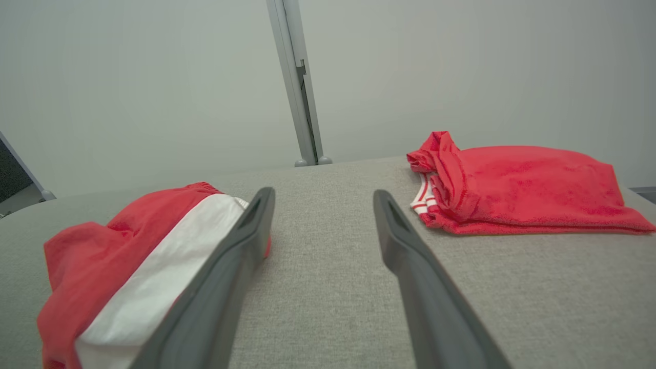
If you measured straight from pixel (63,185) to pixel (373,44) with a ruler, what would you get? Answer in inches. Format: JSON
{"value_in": 44.8}
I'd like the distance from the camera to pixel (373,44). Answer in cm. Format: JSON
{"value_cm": 55.7}
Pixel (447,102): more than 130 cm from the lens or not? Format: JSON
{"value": false}
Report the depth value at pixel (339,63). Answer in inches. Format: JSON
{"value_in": 23.0}
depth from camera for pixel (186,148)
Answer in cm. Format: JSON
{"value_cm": 73.4}
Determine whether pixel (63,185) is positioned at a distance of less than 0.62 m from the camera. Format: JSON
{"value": false}
